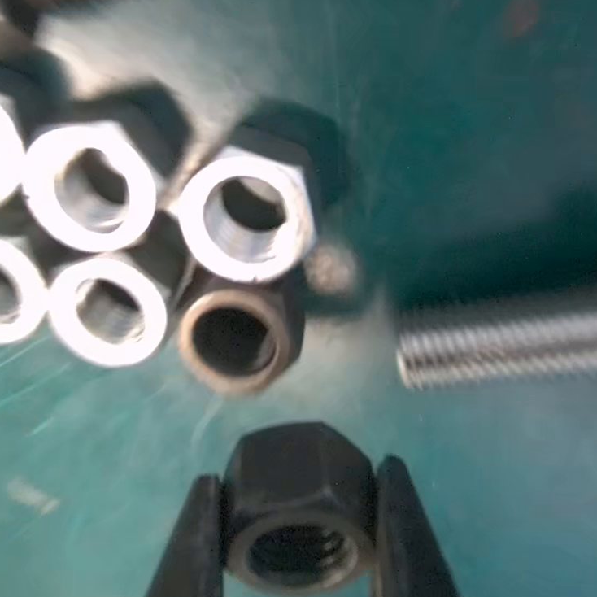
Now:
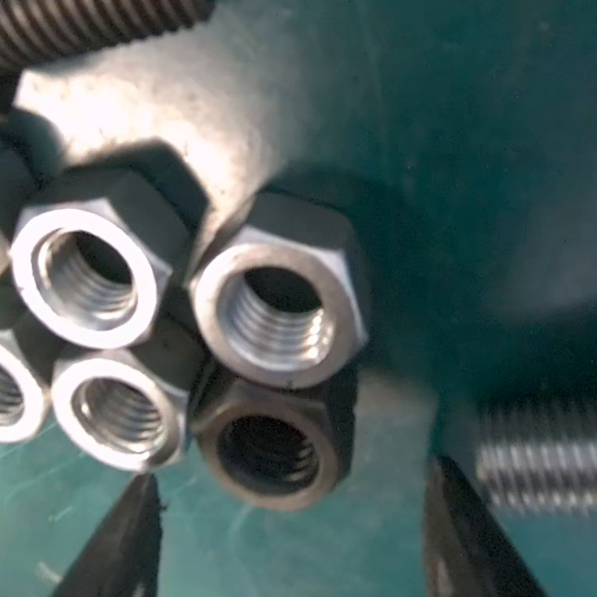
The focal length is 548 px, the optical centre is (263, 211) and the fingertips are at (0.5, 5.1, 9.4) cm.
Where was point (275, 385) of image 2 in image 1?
[243, 281]
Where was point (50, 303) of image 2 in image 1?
[57, 210]
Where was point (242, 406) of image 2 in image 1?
[216, 299]
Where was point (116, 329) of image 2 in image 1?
[115, 233]
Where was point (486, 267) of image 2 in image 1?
[410, 193]
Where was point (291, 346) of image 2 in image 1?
[258, 247]
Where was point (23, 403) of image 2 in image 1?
[19, 309]
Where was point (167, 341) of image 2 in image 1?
[152, 251]
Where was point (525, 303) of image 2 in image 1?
[438, 225]
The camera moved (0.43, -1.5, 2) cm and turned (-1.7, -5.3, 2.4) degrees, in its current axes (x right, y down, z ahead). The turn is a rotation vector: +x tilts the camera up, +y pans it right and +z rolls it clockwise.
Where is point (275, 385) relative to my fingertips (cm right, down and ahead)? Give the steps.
Same point in image 1: (243, 281)
Lens distortion: small
Corrected for the turn = (243, 281) rotated by (1.7, 5.3, -2.4) degrees = (296, 264)
Parallax in y = 264 - 385 = -121 px
Pixels from centre = 264 - 211 = 53 px
Depth = (focal length * move down - pixels from centre * move ahead) / parallax = (548 * (-1.5) - 53 * 2) / (-121) = (-822 - 106) / (-121) = -928 / (-121) = 7.7 cm
Right of the camera = (x - centre x) * depth / focal length = (275 - 263) * 7.7 / 548 = 0.2 cm
Down from the camera = (y - centre y) * depth / focal length = (385 - 211) * 7.7 / 548 = 2.4 cm
From the fingertips = (right, down, depth) - fingertips = (0.2, 2.4, 7.7) - (0.5, 5.1, 9.4) = (-0.3, -2.7, -1.7) cm
Between the fingers? no
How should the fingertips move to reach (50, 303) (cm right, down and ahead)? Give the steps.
Same point in image 1: (57, 210)
Lens distortion: small
Corrected for the turn = (57, 210) rotated by (1.7, 5.3, -2.4) degrees = (113, 201)
Parallax in y = 201 - 303 = -102 px
Pixels from centre = 201 - 211 = -10 px
Depth = (focal length * move down - pixels from centre * move ahead) / parallax = (548 * (-1.5) - (-10) * 2) / (-102) = (-822 - (-20)) / (-102) = -802 / (-102) = 7.9 cm
Right of the camera = (x - centre x) * depth / focal length = (50 - 263) * 7.9 / 548 = -3.1 cm
Down from the camera = (y - centre y) * depth / focal length = (303 - 211) * 7.9 / 548 = 1.3 cm
From the fingertips = (right, down, depth) - fingertips = (-3.1, 1.3, 7.9) - (0.5, 5.1, 9.4) = (-3.6, -3.8, -1.5) cm
Between the fingers? no
